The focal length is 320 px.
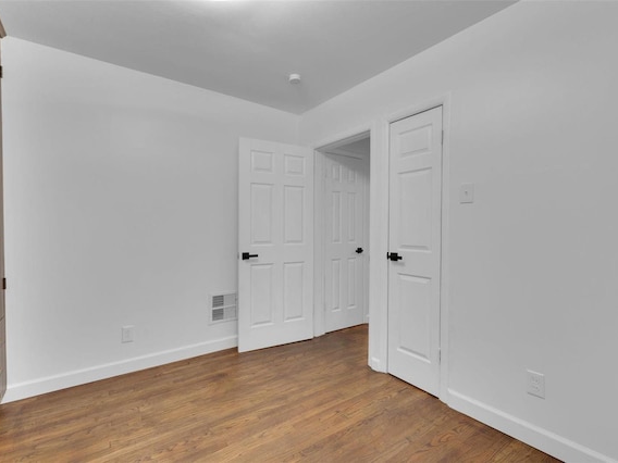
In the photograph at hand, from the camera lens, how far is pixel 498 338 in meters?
1.91

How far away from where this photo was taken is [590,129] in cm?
158

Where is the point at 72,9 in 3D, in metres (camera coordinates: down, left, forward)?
(-1.34, 1.42, 1.87)

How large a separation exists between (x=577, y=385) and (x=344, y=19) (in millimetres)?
2398

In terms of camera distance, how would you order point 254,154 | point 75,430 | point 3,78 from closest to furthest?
point 75,430, point 3,78, point 254,154

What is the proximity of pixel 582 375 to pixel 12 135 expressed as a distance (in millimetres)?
3710

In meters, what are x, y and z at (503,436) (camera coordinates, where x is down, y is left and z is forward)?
(1.16, -1.10, 1.82)

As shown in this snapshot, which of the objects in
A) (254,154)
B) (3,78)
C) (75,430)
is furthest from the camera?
(254,154)

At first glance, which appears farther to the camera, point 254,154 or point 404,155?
point 254,154

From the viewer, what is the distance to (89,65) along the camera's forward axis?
2417 mm

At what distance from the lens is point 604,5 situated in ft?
5.05

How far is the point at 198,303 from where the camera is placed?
2.92 metres

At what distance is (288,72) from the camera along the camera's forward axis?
8.68 ft

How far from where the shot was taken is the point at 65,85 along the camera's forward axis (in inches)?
91.5

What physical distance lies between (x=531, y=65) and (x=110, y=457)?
10.0 ft

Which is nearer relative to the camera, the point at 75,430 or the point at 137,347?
the point at 75,430

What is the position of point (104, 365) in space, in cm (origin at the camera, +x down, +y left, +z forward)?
(106, 161, 246)

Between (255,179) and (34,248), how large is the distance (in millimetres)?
1778

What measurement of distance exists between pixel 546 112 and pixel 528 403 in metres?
1.59

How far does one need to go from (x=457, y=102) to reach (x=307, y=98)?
5.02ft

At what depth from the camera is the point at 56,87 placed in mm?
2288

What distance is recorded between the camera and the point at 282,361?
2796 millimetres
